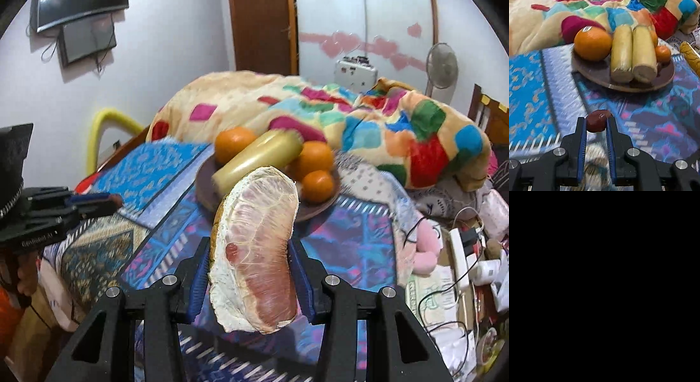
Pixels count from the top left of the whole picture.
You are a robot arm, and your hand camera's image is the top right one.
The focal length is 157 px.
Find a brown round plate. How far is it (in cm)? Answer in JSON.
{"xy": [648, 85], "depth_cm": 23.3}
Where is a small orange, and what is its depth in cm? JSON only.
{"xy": [663, 53], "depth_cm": 27.5}
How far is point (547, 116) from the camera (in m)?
0.196
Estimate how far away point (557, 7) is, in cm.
50.0
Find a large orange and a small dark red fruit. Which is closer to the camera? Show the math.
Large orange: pixel (593, 44), depth ~ 24.8 cm
Small dark red fruit: pixel (599, 120), depth ~ 12.4 cm
Comparison: 12.4 < 24.8
Answer: small dark red fruit
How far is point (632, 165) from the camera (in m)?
0.071
